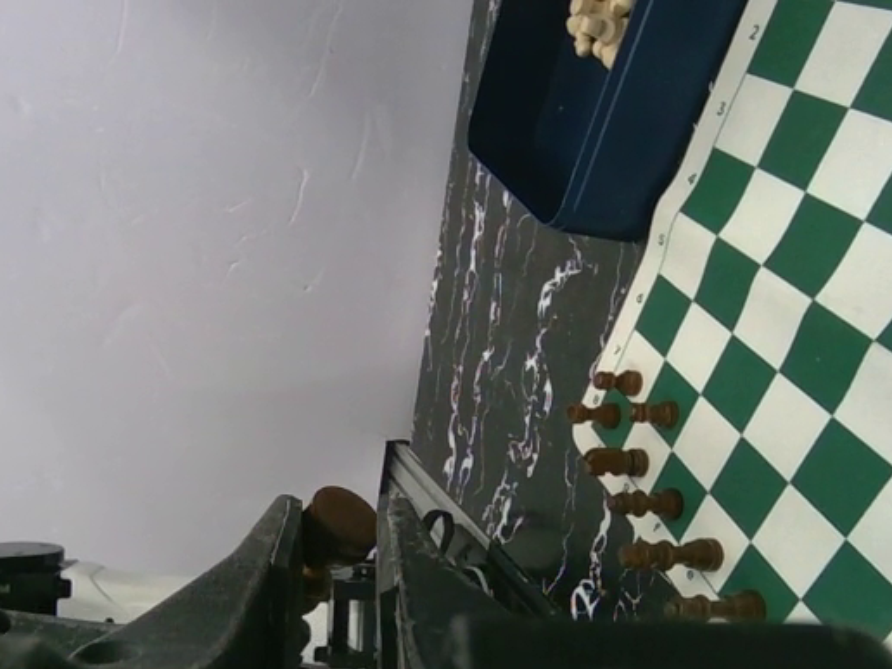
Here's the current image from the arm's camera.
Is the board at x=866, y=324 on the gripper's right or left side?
right

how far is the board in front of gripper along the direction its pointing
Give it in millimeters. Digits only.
142

